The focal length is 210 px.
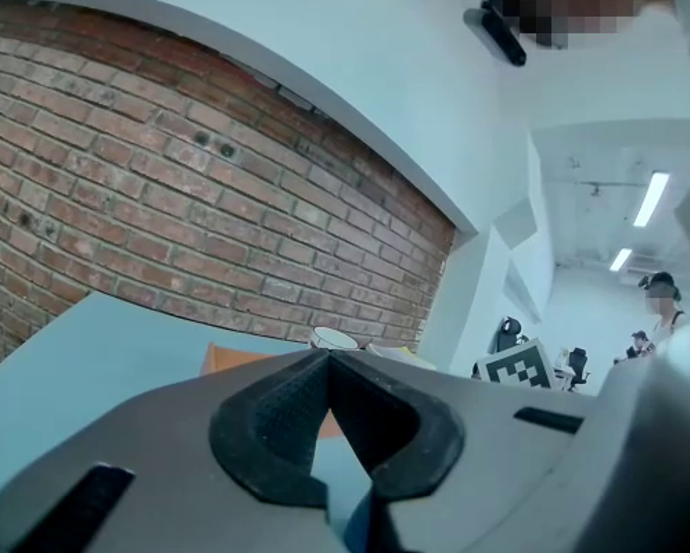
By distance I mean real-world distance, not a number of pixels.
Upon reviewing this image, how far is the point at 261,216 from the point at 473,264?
932mm

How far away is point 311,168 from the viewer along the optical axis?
0.539 meters

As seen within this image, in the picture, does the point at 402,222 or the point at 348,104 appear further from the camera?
the point at 402,222

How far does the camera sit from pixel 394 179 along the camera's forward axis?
723 millimetres

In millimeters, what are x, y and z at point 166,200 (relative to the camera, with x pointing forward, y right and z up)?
(358, -405, 166)

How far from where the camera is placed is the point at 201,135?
0.361 meters

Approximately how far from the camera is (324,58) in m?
0.351

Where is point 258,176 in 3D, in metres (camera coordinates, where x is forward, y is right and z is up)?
(0.466, -0.219, 0.253)

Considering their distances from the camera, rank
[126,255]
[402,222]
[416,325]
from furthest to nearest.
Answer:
[416,325] > [402,222] > [126,255]

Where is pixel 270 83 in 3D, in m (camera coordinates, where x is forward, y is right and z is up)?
(0.409, -0.193, 0.525)

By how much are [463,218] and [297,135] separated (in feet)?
2.439

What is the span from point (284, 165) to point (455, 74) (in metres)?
0.930

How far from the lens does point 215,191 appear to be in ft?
1.369

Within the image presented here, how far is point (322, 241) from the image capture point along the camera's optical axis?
610 mm

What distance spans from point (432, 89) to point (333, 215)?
0.625 m

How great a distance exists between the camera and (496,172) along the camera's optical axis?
88.8 centimetres

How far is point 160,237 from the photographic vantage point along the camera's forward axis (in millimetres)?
369

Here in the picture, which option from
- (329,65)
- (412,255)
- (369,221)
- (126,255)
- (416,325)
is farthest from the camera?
(416,325)

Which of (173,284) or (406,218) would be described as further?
(406,218)

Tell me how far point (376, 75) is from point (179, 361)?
836 millimetres

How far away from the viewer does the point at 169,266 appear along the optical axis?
1.296 feet

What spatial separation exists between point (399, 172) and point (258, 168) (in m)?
0.475

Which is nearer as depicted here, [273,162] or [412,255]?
[273,162]
